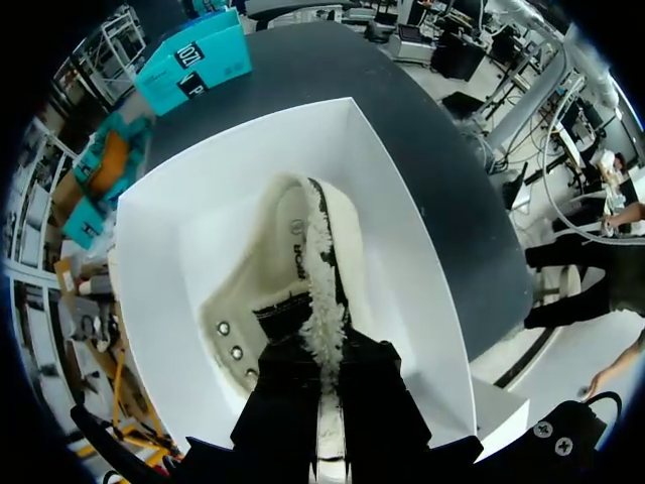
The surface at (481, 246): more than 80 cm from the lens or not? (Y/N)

N.

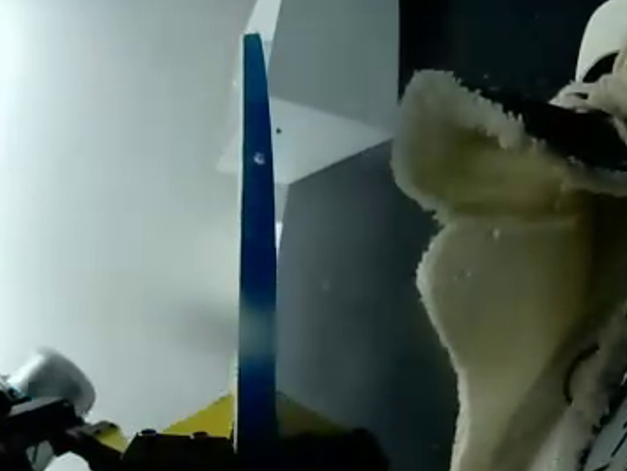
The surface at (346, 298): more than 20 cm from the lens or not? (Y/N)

Y.

